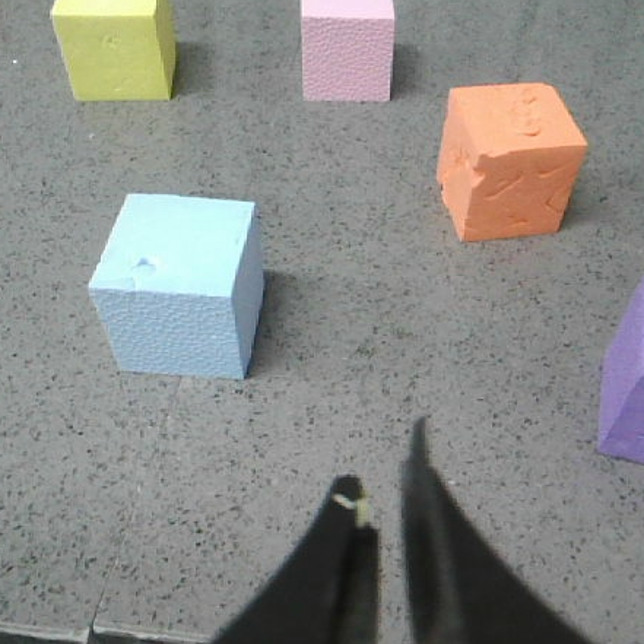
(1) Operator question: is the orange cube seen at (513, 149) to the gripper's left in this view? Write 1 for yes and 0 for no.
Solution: 0
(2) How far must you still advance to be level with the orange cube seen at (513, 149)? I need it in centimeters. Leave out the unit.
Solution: 28.1
